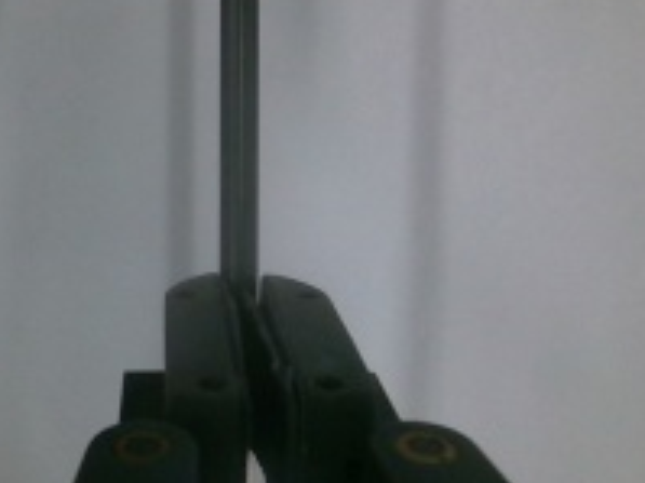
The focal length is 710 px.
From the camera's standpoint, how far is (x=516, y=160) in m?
0.18

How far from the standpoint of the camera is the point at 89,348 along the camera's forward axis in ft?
0.53

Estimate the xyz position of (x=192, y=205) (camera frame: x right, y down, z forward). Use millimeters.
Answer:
(-32, -9, 169)

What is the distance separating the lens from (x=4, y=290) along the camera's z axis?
162 mm

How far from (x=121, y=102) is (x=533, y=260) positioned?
104 mm

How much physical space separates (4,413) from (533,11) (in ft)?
0.52

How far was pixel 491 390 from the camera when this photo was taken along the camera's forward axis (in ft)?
0.55

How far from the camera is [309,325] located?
9.1cm

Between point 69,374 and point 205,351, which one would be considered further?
point 69,374

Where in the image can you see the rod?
(238, 98)

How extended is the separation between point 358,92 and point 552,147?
1.81 inches

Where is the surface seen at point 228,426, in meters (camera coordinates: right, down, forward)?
(-0.010, 0.020, 0.076)

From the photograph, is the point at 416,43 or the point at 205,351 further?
the point at 416,43

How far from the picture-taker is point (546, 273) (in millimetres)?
172

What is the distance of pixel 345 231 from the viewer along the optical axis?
0.561ft

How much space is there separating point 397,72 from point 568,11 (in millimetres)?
41

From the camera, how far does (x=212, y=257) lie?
16.8 centimetres
